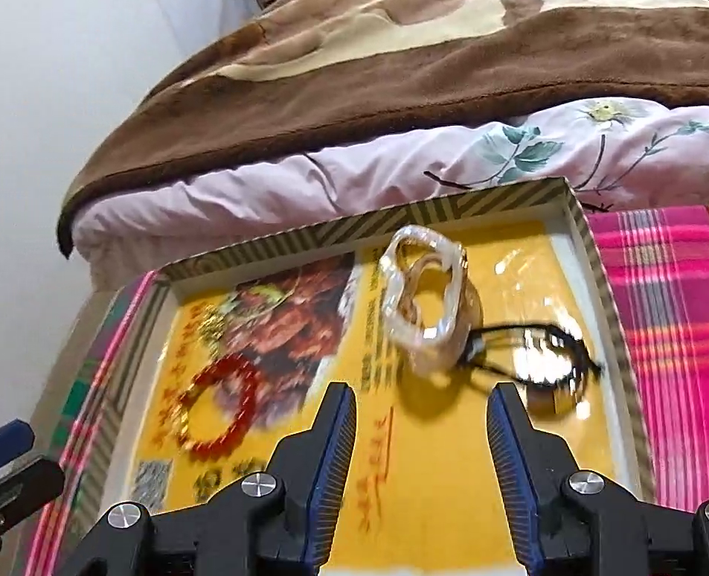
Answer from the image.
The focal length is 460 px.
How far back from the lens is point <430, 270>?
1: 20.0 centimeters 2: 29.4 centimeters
2: 29.4 centimeters
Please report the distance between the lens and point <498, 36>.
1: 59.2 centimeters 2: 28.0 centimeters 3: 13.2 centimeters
1: 59.2 centimeters
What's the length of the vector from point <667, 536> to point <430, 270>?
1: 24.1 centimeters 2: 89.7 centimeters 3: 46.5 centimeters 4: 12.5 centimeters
1: 24.1 centimeters
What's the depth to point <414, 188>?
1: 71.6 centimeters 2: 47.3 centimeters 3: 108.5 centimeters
2: 47.3 centimeters
